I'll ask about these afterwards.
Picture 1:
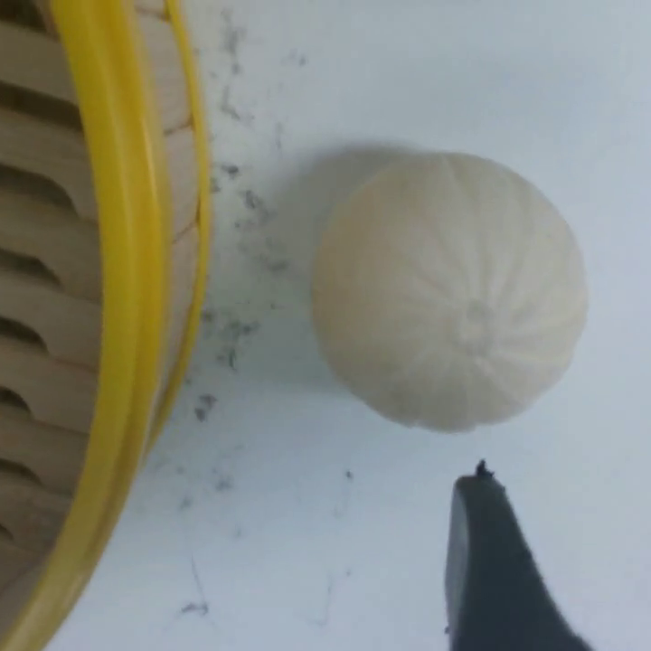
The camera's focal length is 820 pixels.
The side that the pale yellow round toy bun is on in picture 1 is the right.
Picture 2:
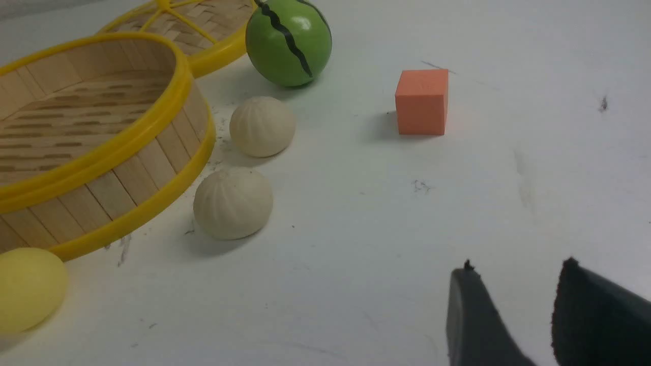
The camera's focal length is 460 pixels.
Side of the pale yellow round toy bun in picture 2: left.
